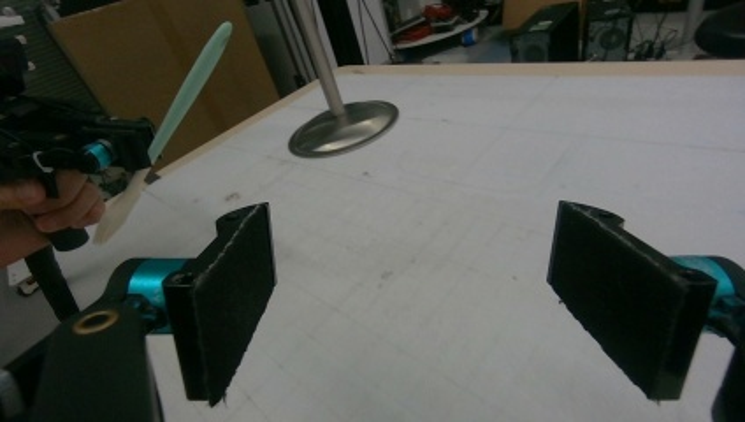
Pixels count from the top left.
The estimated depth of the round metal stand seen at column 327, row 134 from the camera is 47.2 centimetres.
